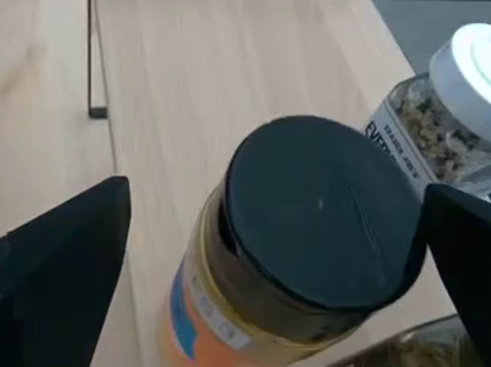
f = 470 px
If the black lid located at (308, 236) is pushed straight away from the white-lidded jar located at (485, 104), which way does the black lid located at (308, 236) slide in the image, right or left?
Answer: left
Suppose a laser rangefinder on the camera measures both. Which reflection returns sooner, the black lid located at (308, 236) or the white-lidded jar located at (485, 104)?
Answer: the black lid
Numbering the items starting from the image's left edge, which gets number 1, the white-lidded jar located at (485, 104) or the black lid located at (308, 236)?
Answer: the black lid
Making a collage where they overlap and the real depth order is kept, which of the black lid located at (308, 236) or the white-lidded jar located at (485, 104) goes behind?
Answer: the white-lidded jar
